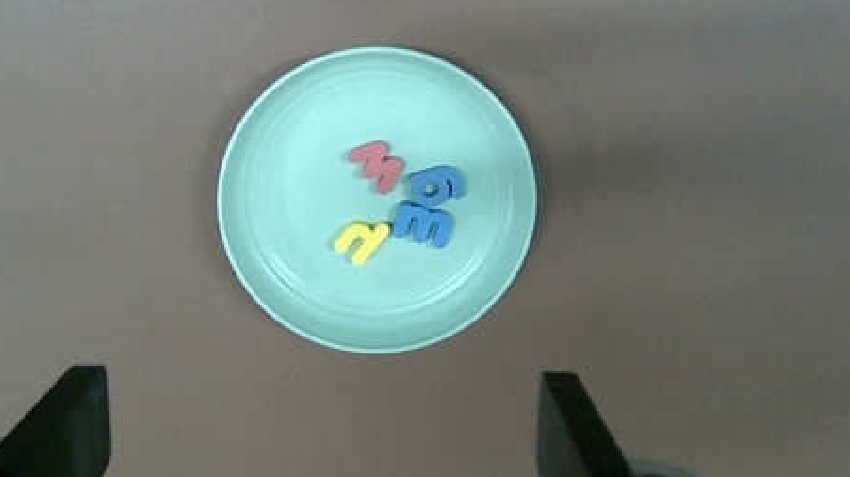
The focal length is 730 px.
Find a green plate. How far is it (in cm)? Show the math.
Pixel: (293, 191)
Edges: (217, 199), (536, 199)
Size in the image = 536 − 217 = 319 px
True size ≈ 20.0 cm
Distance from the camera = focal length × true size / size in the image = 730 × 20.0 / 319 = 45.8 cm
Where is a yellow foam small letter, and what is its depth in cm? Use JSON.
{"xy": [355, 232], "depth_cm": 47.9}
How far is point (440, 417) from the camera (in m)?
0.519
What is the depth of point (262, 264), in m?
0.478
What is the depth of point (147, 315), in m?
0.497
